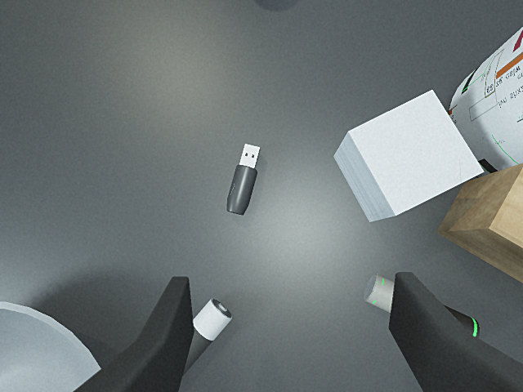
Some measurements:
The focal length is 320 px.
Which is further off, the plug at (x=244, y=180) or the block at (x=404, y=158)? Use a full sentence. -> When the plug at (x=244, y=180) and the block at (x=404, y=158) are compared by camera distance, the farther is the plug.
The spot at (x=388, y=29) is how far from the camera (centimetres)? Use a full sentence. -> In this image, the depth of the spot at (x=388, y=29) is roughly 18.5 centimetres.
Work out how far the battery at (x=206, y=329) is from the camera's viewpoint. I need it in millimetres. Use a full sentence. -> Measured from the camera, the battery at (x=206, y=329) is 154 millimetres away.
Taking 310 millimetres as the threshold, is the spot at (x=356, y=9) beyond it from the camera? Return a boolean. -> False
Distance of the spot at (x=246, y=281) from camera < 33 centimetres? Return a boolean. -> True
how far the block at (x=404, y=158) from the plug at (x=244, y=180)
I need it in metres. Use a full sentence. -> Between the block at (x=404, y=158) and the plug at (x=244, y=180), the distance is 0.075 metres.
